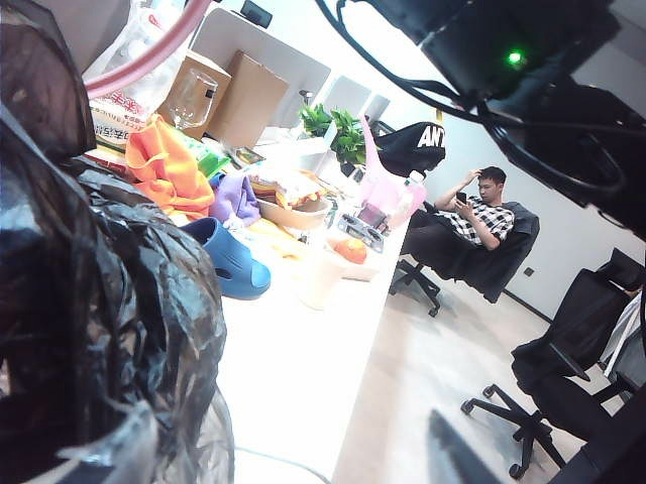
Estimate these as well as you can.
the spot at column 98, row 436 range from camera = 0.126 m.
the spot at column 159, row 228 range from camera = 0.227 m.
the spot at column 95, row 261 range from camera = 0.133 m.
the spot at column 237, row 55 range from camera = 1.220 m.
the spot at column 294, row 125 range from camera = 2.053 m.
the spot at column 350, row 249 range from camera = 1.043 m.
